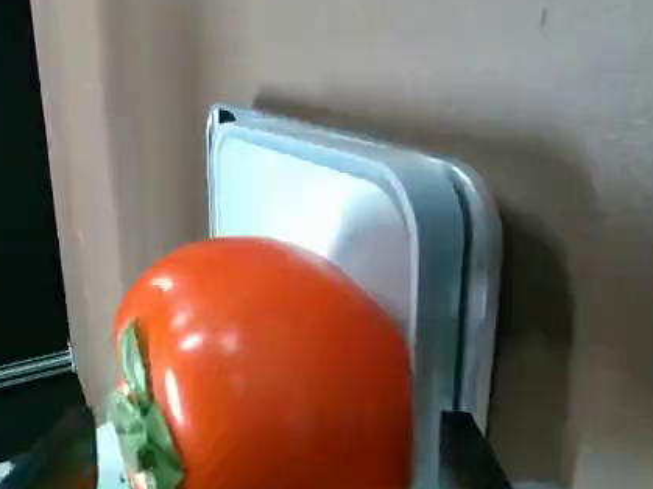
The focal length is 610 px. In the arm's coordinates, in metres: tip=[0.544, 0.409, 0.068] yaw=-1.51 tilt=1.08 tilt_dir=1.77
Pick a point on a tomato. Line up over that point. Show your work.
Tomato: pixel (276, 363)
Where the gripper would land: (271, 417)
Error right in the picture ≈ 0.021 m
Error up in the picture ≈ 0.028 m
Picture right, in the arm's axes = (cos(yaw), sin(yaw)) = (cos(-1.51), sin(-1.51)) = (0.061, -0.998)
Picture up, in the arm's axes = (-sin(yaw), cos(yaw)) = (0.998, 0.061)
Move = error right * picture right + error up * picture up = 0.021 * (0.061, -0.998) + 0.028 * (0.998, 0.061) = (0.029, -0.019) m
New position = tip + move = (0.544, 0.409) + (0.029, -0.019) = (0.573, 0.390) m
Length of the move = sqrt(0.029^2 + (-0.019)^2) = 0.035 m
Lined up before the move (within 0.02 m)? 0.035 >= 0.02, so no
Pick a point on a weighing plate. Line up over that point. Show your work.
Weighing plate: pixel (404, 218)
Where the gripper would land: (271, 417)
Error right in the picture ≈ 0.010 m
Error up in the picture ≈ 0.051 m
Picture right, in the arm's axes = (cos(yaw), sin(yaw)) = (cos(-1.51), sin(-1.51)) = (0.061, -0.998)
Picture up, in the arm's axes = (-sin(yaw), cos(yaw)) = (0.998, 0.061)
Move = error right * picture right + error up * picture up = 0.010 * (0.061, -0.998) + 0.051 * (0.998, 0.061) = (0.052, -0.007) m
New position = tip + move = (0.544, 0.409) + (0.052, -0.007) = (0.596, 0.402) m
Length of the move = sqrt(0.052^2 + (-0.007)^2) = 0.052 m
Lined up before the move (within 0.02 m)? 0.052 >= 0.02, so no
